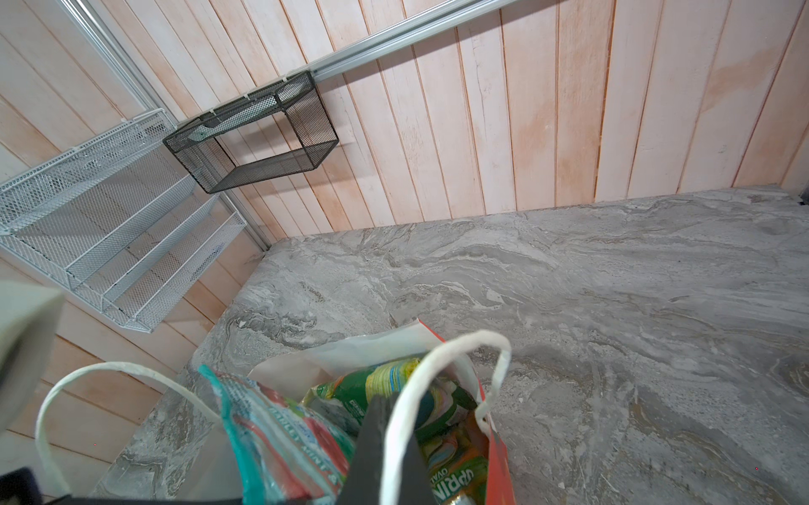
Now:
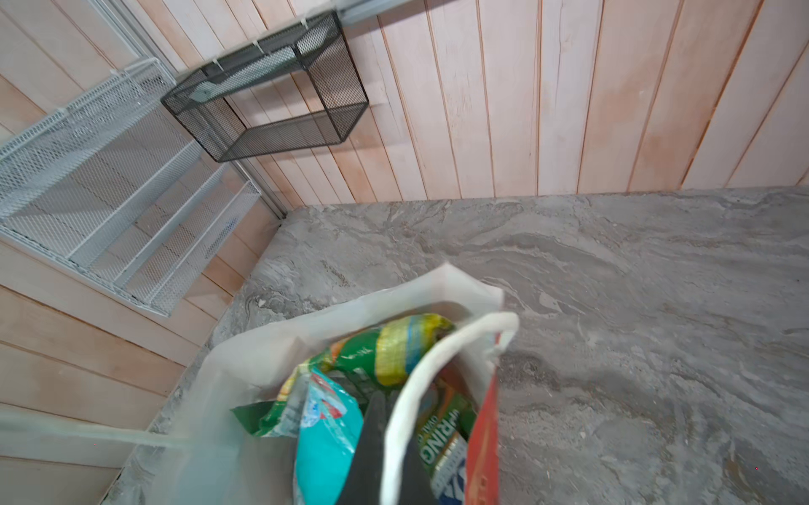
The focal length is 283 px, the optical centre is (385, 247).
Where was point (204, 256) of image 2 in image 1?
[189, 278]
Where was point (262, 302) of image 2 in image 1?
[242, 323]
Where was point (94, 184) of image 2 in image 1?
[93, 213]
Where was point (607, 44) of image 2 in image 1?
[514, 92]
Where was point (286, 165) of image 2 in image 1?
[271, 200]
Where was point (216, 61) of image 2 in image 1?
[212, 111]
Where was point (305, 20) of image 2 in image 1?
[285, 78]
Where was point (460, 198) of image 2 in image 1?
[424, 221]
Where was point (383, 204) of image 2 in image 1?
[357, 231]
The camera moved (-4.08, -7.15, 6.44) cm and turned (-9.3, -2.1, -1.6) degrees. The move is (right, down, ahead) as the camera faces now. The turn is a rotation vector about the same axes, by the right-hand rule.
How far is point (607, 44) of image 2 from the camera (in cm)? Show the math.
In image 1: (514, 92)
Lens distortion: small, but non-square pixels can throw off triangulation
Depth ≈ 36.2 cm
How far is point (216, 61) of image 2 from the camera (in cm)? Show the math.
In image 1: (212, 111)
Lens distortion: small, but non-square pixels can throw off triangulation
Depth ≈ 51.9 cm
